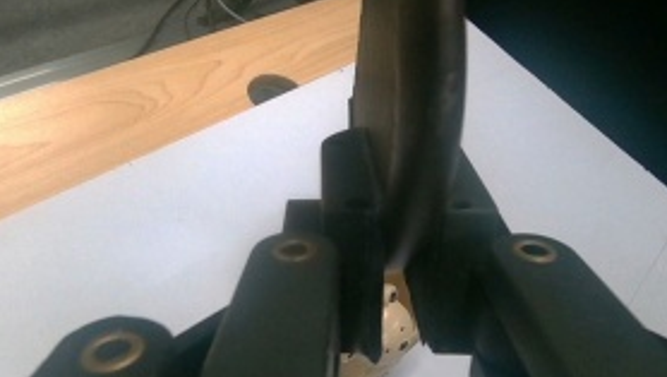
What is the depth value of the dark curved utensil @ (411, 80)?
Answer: 0.07 m.
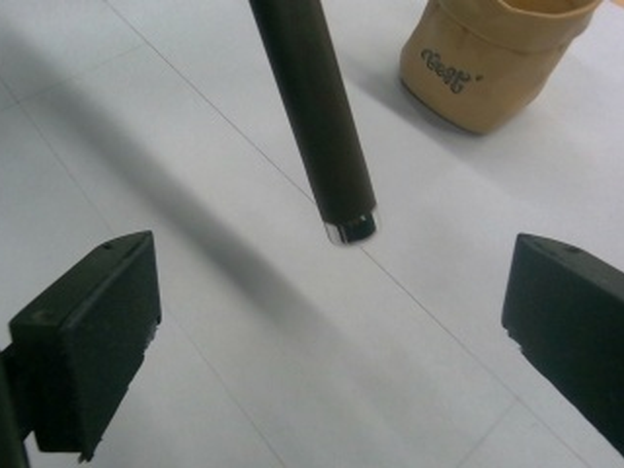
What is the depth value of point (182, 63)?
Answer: 0.28 m.
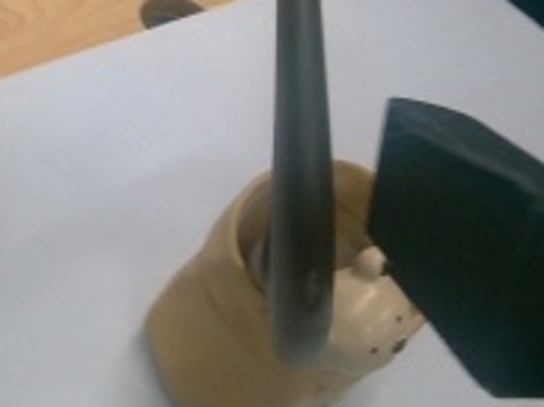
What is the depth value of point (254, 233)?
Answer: 0.21 m.
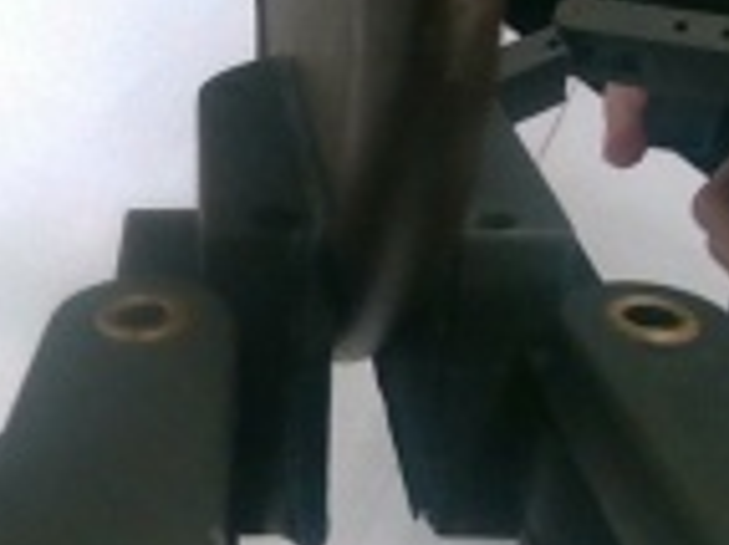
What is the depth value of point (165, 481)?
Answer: 0.07 m.
